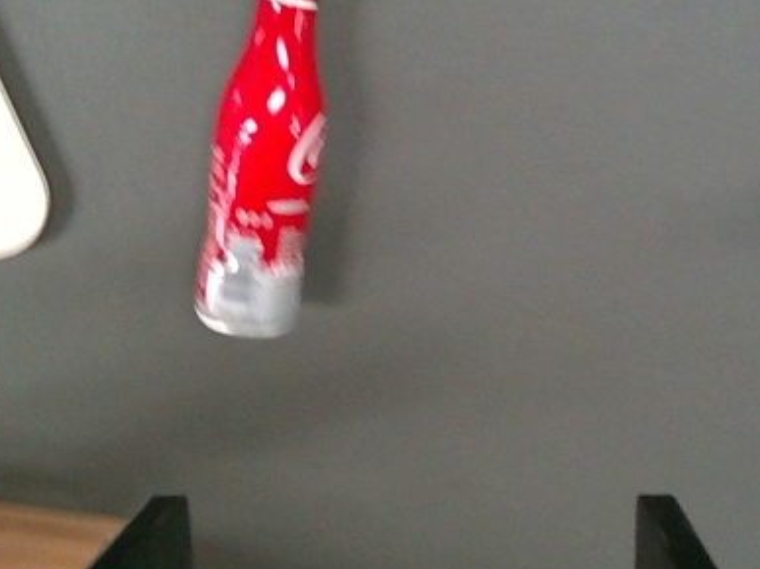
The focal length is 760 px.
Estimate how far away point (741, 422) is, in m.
0.476
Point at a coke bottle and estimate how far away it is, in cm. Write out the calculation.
Pixel: (271, 116)
Opposite edges: (214, 138), (321, 152)
Span in the image = √((321 - 214)² + (152 - 138)²) = 108 px
Actual span ≈ 5.0 cm
Distance from the camera = focal length × actual span / span in the image = 760 × 5.0 / 108 = 35.2 cm
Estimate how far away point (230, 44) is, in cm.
38.6
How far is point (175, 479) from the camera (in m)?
0.462
